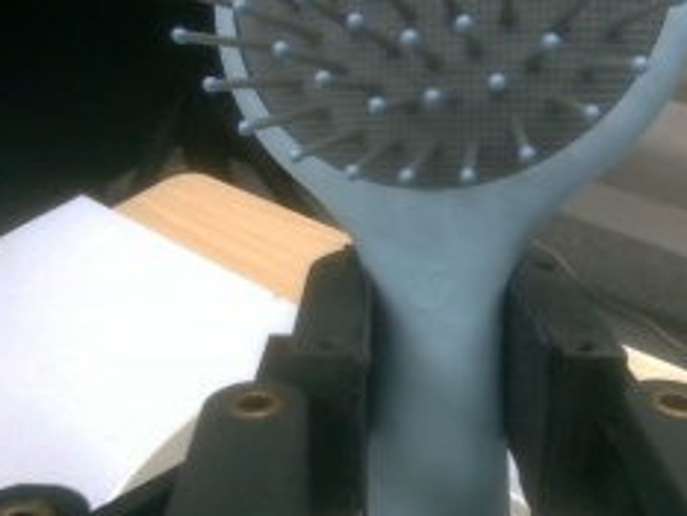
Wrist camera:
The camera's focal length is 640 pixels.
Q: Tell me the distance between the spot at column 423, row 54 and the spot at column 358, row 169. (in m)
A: Approx. 0.017 m.
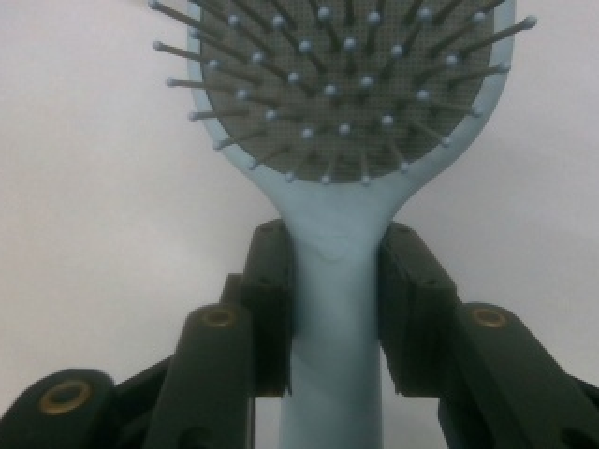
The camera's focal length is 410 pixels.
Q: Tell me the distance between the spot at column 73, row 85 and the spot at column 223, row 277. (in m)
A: Approx. 0.129 m.
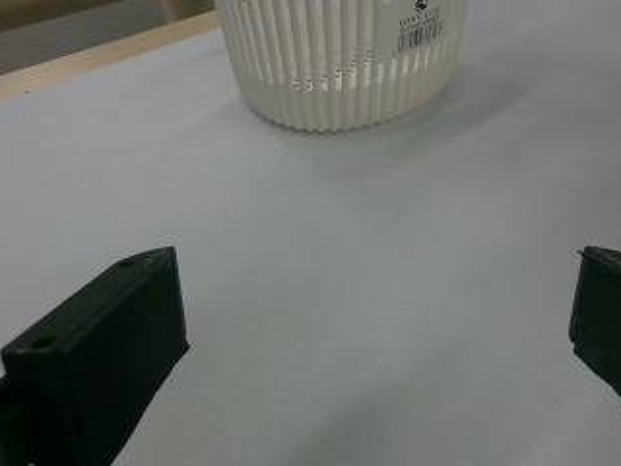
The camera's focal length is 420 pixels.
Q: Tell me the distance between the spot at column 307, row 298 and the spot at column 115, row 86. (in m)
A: Approx. 0.241 m.
